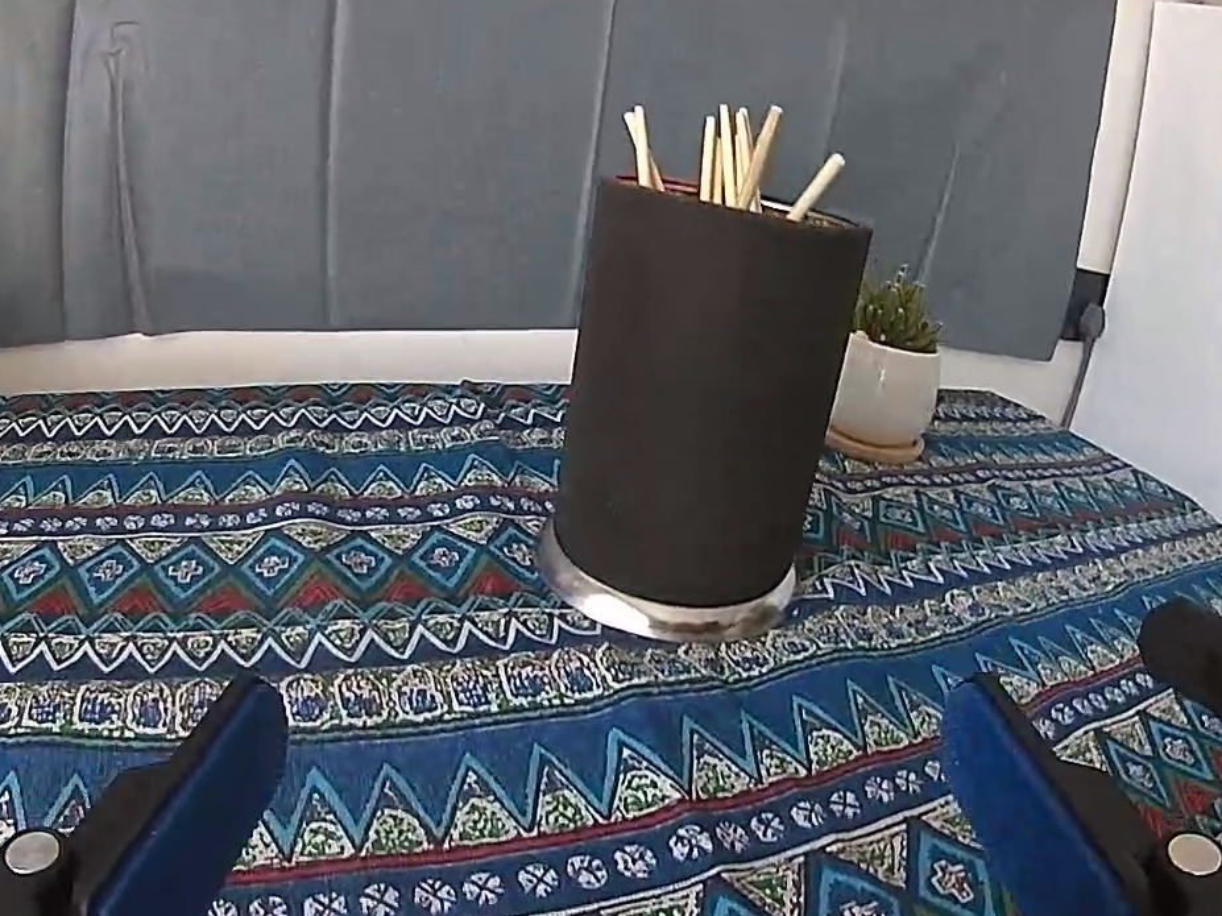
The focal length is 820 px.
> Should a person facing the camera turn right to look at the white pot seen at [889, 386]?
no
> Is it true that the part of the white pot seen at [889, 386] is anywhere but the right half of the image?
no
